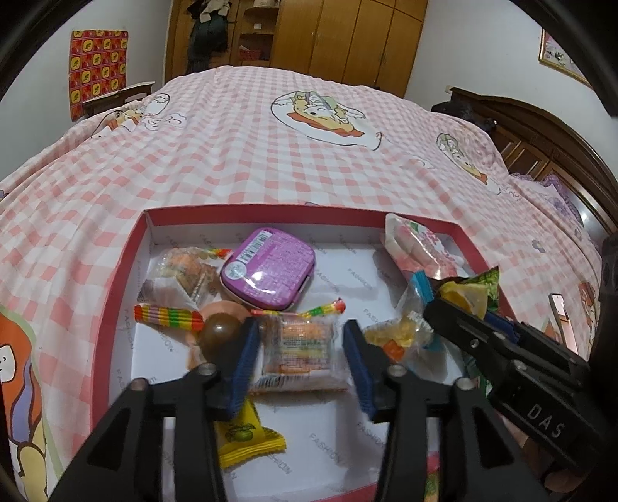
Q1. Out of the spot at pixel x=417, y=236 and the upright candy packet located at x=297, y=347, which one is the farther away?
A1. the spot at pixel x=417, y=236

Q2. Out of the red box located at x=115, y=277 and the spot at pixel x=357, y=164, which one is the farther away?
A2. the spot at pixel x=357, y=164

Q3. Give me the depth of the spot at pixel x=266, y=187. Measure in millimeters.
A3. 234 millimeters

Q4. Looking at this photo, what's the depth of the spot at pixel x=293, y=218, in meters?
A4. 0.164 meters

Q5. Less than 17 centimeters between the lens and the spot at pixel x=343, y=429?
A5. yes

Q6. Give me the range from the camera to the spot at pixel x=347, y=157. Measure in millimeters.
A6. 359 millimeters

